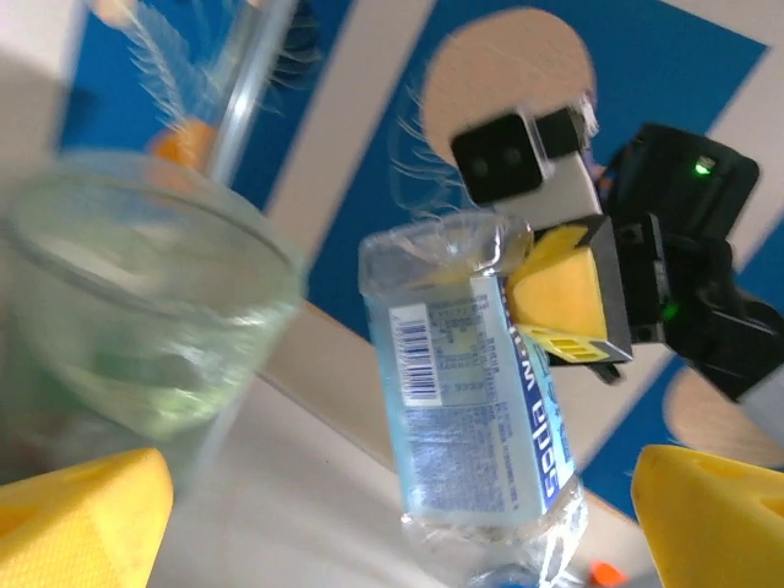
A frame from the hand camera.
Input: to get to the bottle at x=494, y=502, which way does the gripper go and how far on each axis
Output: right by 0.030m, down by 0.052m and forward by 0.038m
